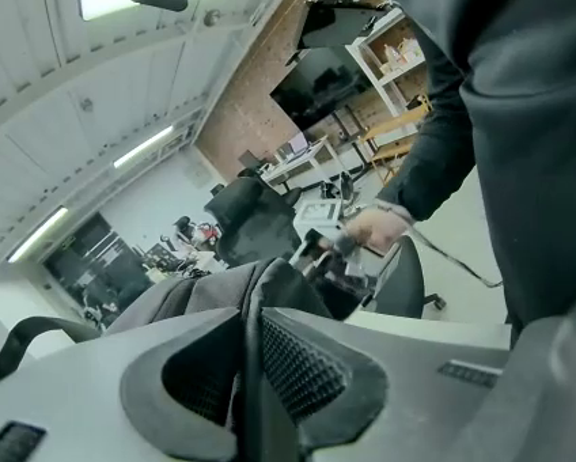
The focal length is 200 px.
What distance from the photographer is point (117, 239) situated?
361.0 centimetres

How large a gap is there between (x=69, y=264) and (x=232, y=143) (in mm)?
4595

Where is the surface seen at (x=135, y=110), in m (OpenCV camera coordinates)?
(-2.279, -1.829, 2.277)

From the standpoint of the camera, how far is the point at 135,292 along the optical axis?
5.903 feet

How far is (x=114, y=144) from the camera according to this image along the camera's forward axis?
2568mm

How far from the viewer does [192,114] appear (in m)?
3.708

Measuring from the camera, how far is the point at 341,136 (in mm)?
2553

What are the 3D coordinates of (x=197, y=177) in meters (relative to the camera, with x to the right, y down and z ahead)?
(-2.222, -1.326, 4.666)

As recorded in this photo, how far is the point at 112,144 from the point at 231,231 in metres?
3.429

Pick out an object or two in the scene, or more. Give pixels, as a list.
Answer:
- dark strap (268,445)

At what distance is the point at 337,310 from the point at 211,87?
4.479 metres

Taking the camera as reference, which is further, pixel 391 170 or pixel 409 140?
pixel 391 170

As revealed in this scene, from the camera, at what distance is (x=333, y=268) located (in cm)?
28.0

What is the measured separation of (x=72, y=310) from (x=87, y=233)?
174.7 cm

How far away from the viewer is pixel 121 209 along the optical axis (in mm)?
3554

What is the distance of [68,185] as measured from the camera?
209.6 centimetres

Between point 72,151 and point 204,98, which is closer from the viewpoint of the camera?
point 72,151

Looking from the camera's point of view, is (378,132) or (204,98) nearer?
(378,132)
